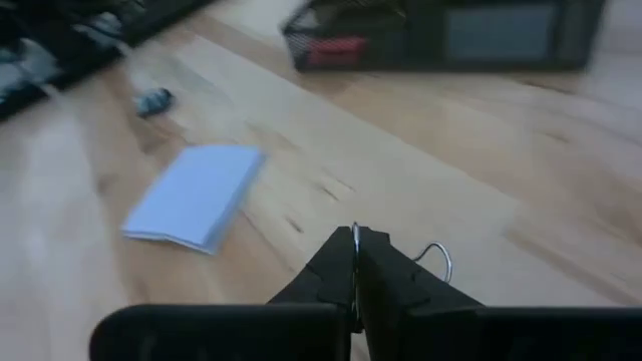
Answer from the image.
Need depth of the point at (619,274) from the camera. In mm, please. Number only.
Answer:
119
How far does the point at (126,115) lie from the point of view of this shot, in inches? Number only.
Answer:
12.8
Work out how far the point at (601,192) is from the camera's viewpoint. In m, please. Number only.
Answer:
0.140
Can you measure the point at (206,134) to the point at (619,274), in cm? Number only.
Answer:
25.8
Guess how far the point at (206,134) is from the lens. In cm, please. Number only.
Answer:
26.1
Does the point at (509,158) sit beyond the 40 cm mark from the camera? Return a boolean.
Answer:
false
